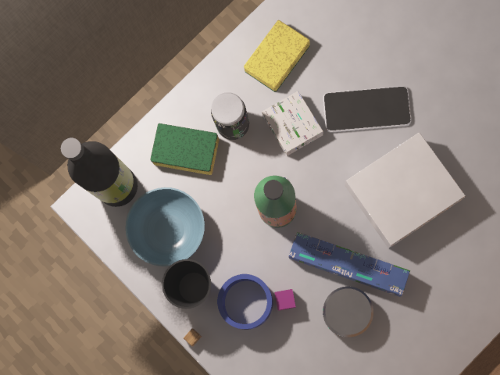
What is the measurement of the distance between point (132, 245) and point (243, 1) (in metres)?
0.991

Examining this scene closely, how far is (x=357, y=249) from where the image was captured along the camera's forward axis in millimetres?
1470

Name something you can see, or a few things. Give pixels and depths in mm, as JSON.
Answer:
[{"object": "bottle", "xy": [276, 201], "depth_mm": 1324}]

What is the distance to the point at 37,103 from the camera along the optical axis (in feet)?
5.947

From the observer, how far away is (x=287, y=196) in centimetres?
133.9

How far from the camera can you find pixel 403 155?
4.746 ft

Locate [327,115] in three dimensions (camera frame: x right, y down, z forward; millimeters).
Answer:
(139, -129, 1510)

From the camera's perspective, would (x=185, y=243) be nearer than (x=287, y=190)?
No

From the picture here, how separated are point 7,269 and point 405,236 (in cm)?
113.8

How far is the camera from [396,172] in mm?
1442

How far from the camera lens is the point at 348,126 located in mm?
1503

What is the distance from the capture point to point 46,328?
2.103m

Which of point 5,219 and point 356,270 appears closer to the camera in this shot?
point 356,270

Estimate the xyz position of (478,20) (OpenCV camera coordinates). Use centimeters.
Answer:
(41.5, -30.3, 153.1)

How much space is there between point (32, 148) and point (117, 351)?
542 mm

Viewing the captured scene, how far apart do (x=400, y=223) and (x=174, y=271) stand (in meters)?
0.390

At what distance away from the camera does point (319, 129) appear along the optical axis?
58.45 inches
